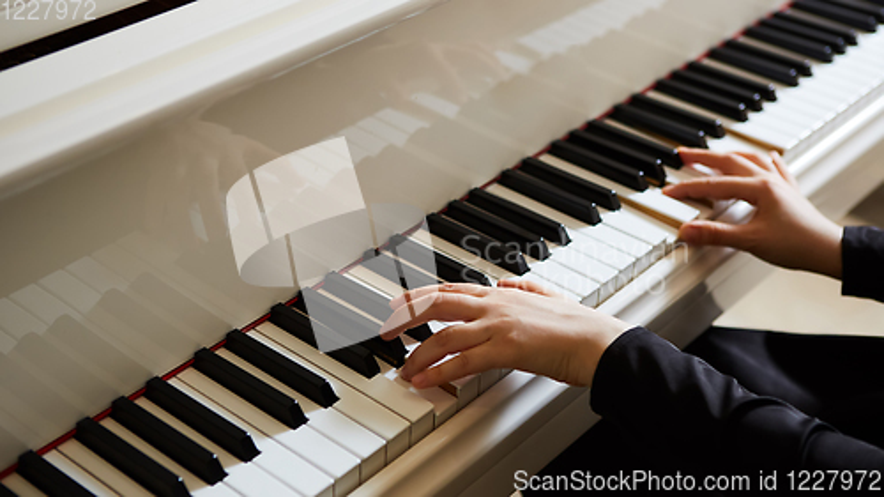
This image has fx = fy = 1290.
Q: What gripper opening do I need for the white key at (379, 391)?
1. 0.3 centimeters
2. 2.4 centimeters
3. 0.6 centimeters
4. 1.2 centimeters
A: 2
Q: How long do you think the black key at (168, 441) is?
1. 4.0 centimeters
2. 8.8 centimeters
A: 2
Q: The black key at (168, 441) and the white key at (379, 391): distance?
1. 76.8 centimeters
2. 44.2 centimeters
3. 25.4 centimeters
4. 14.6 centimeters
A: 4
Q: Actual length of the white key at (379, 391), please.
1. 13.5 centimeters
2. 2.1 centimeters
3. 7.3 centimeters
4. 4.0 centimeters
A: 1
